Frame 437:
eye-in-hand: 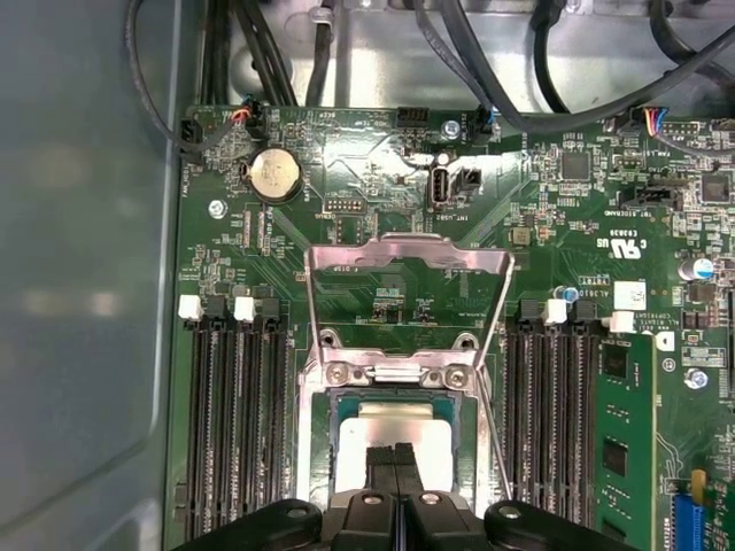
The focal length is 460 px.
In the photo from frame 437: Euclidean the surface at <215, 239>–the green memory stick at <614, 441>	17.0 centimeters.
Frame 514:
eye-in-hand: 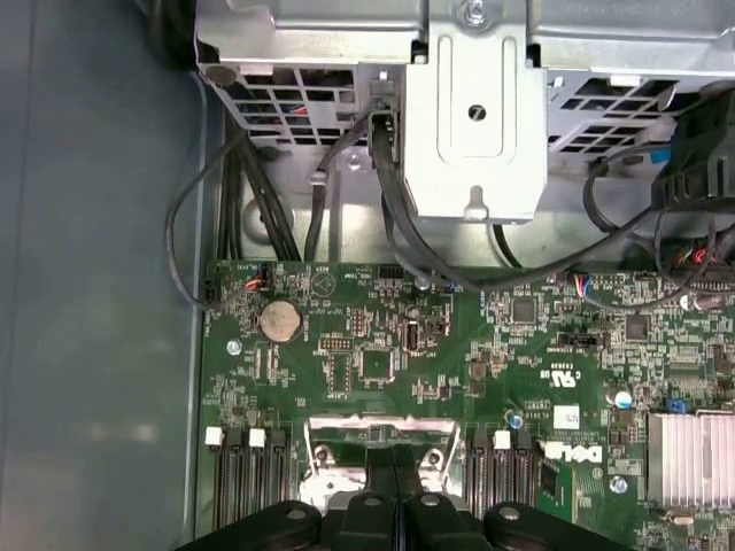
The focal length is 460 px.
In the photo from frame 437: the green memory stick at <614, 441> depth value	16.4 centimeters.
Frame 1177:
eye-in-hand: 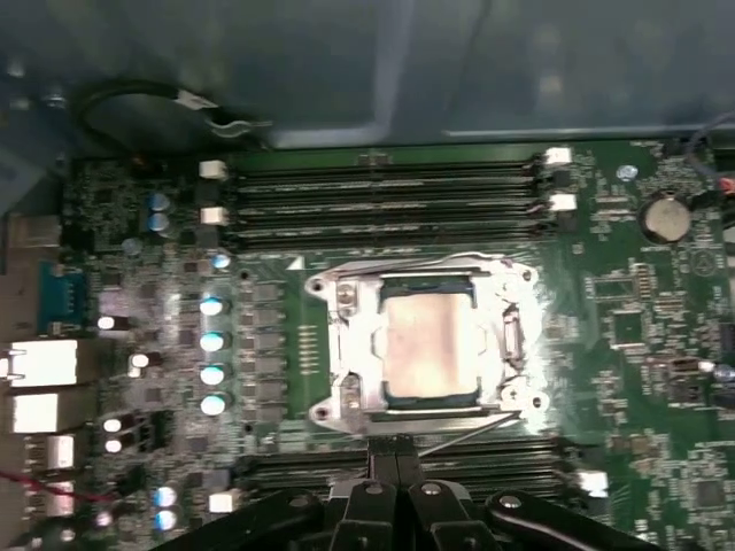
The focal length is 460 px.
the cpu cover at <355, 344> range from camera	19.4 centimeters.
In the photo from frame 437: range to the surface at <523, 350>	17.9 centimeters.
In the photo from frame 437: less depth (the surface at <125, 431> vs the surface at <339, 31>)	The surface at <125, 431>.
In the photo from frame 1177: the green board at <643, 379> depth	20.3 centimeters.
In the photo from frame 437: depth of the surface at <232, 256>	18.5 centimeters.
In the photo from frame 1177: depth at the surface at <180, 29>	12.9 centimeters.
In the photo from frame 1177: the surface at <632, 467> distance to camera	19.8 centimeters.
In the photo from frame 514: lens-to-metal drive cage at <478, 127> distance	15.3 centimeters.
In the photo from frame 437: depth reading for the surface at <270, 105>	20.2 centimeters.
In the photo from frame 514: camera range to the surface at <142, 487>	17.8 centimeters.
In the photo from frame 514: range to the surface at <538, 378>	22.9 centimeters.
